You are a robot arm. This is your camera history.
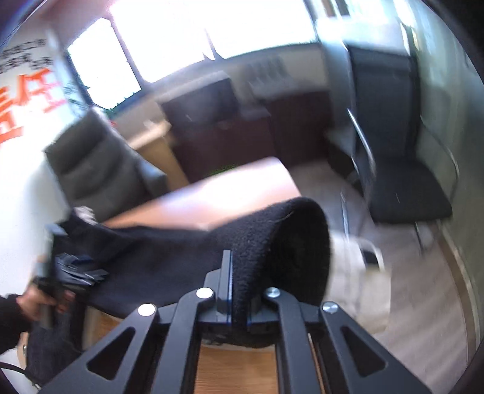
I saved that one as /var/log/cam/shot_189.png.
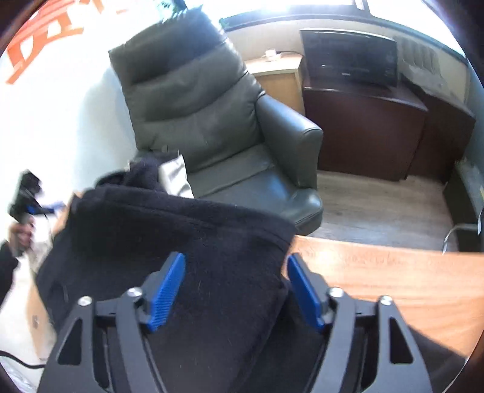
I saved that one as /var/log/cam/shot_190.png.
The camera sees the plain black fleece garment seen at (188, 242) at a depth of sixteen centimetres.
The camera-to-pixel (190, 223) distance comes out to sixteen centimetres.
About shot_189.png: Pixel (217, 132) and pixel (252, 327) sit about one hundred twenty-four centimetres from each other.
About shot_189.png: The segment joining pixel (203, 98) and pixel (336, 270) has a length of one hundred twenty-eight centimetres.
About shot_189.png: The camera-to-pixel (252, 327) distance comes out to six centimetres.
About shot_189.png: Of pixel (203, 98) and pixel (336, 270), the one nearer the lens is pixel (336, 270).
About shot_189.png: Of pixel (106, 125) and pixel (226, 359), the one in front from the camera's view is pixel (226, 359).
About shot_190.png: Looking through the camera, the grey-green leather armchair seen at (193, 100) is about sixty-seven centimetres away.
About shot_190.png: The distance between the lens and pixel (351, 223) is eighty centimetres.
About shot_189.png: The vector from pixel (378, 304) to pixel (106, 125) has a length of one hundred thirty-eight centimetres.
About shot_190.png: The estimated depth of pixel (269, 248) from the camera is fifteen centimetres.
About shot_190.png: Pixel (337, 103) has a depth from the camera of seventy centimetres.
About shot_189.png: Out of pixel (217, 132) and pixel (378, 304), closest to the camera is pixel (378, 304).
